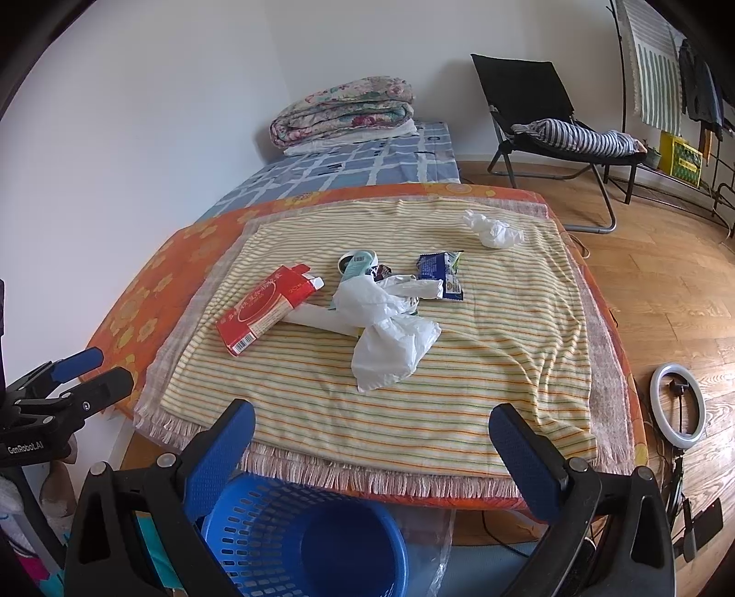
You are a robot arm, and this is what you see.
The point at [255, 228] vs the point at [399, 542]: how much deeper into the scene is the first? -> about 14.6 inches
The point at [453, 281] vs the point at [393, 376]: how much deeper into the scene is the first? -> about 2.8 inches
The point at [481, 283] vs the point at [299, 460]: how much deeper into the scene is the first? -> about 4.2 inches
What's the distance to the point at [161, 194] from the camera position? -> about 30.3 inches
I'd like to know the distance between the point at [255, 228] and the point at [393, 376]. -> about 19.7 inches
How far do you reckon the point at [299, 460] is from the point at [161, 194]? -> about 42.3 inches
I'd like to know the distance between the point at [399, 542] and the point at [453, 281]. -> about 11.8 inches
